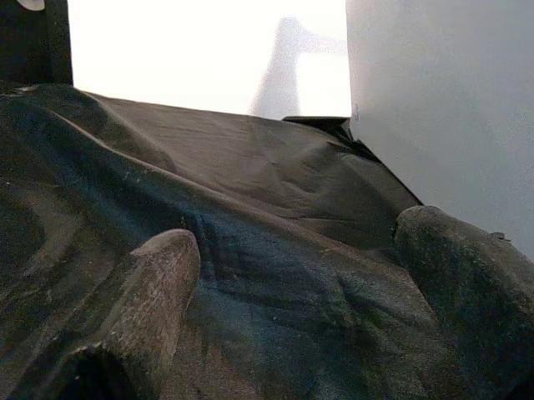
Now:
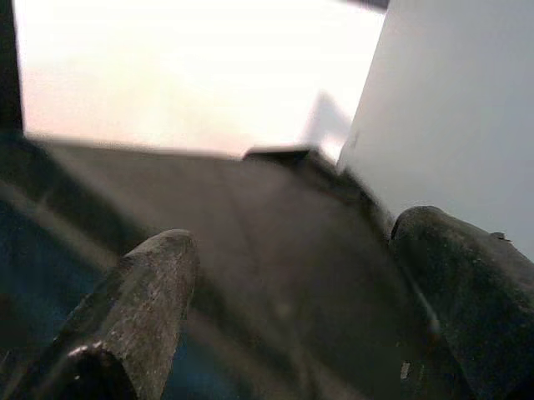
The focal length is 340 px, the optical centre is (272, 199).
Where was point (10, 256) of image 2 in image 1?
[87, 184]
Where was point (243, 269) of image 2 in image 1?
[285, 210]
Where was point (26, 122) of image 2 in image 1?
[75, 79]
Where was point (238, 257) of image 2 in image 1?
[279, 200]
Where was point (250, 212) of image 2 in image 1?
[288, 165]
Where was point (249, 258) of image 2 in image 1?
[289, 202]
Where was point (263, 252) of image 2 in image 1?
[302, 198]
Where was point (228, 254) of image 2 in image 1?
[270, 197]
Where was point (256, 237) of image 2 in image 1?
[295, 186]
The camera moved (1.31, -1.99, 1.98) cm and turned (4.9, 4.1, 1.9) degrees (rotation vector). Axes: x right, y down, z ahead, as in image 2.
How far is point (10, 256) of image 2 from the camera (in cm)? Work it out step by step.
Match in image 1: (87, 184)
Lens distortion: small
Without the rotation = (87, 184) rotated by (-4.9, -4.1, -1.9) degrees = (54, 220)
Parallax in x = 54 - 10 = 44 px
Pixels from centre = 54 - 272 = -218 px
Depth = (focal length × move right - pixels from centre × move ahead) / parallax = (340 × 1.31 - (-218) × 1.98) / 44 = (445.4 - (-431.64)) / 44 = 877.04 / 44 = 19.9 cm
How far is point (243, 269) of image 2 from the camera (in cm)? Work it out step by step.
Match in image 1: (285, 210)
Lens distortion: small
Without the rotation = (285, 210) rotated by (-4.9, -4.1, -1.9) degrees = (261, 239)
Parallax in y = 239 - 269 = -30 px
Pixels from centre = 239 - 199 = 40 px
Depth = (focal length × move down - pixels from centre × move ahead) / parallax = (340 × (-1.99) - 40 × 1.98) / (-30) = (-676.6 - 79.2) / (-30) = -755.8 / (-30) = 25.2 cm
